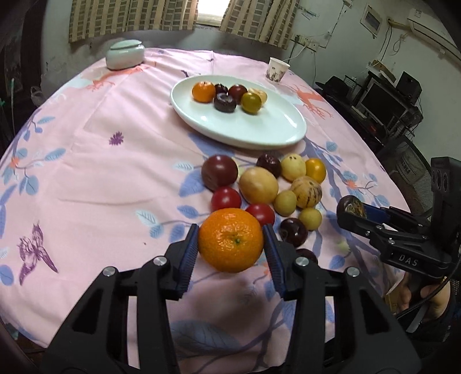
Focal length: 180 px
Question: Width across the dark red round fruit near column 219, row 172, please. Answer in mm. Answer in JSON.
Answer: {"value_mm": 40}

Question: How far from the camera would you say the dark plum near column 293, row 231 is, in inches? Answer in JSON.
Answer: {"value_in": 6.6}

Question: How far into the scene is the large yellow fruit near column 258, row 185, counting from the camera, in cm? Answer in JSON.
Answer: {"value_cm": 18.1}

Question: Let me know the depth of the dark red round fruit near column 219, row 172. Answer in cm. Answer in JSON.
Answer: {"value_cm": 17.8}

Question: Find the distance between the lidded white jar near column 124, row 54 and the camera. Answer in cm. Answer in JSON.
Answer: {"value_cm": 35.4}

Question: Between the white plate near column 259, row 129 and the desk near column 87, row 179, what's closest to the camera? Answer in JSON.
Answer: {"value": "desk"}

